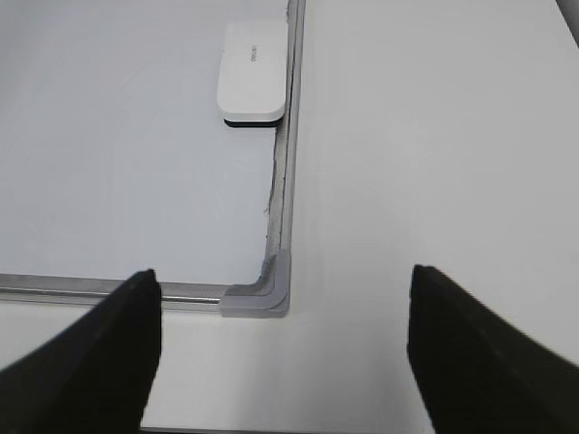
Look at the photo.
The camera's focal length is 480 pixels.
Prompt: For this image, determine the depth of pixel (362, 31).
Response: Around 50.7 centimeters.

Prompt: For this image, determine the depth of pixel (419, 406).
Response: Around 30.2 centimeters.

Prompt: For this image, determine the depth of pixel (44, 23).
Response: Around 51.7 centimeters.

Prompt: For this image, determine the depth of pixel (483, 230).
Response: Around 36.9 centimeters.

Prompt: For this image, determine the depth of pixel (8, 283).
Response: Around 34.2 centimeters.

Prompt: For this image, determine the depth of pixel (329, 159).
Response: Around 41.1 centimeters.

